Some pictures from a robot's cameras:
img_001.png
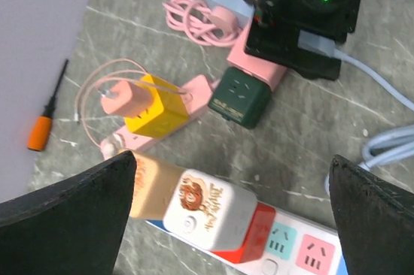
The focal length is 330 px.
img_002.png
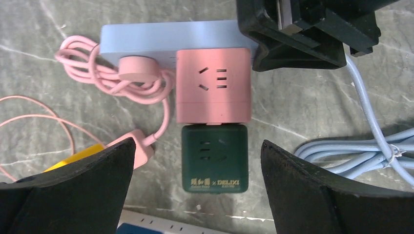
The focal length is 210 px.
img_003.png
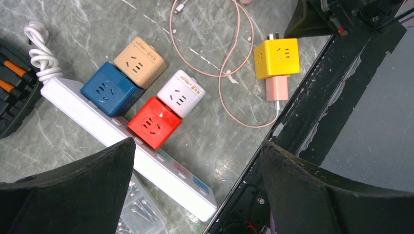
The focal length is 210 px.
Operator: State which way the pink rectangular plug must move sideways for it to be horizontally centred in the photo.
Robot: left
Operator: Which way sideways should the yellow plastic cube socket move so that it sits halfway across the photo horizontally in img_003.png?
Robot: left
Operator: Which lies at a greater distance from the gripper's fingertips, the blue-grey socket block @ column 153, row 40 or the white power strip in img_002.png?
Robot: white power strip
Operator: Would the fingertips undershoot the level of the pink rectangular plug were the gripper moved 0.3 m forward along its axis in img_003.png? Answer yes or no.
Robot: no
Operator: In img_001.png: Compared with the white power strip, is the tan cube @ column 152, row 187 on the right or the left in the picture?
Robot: left
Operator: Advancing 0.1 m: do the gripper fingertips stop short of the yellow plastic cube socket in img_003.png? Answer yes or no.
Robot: yes
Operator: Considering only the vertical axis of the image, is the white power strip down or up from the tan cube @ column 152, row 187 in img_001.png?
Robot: down
